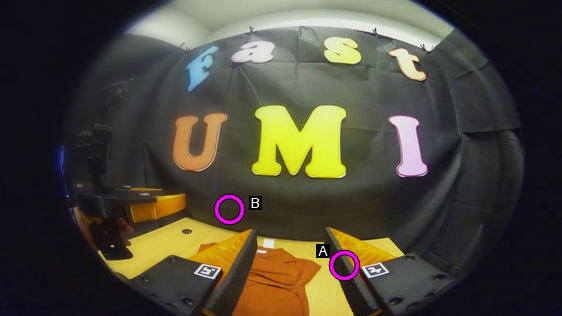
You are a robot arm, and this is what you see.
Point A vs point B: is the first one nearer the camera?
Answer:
yep
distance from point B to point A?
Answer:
637 millimetres
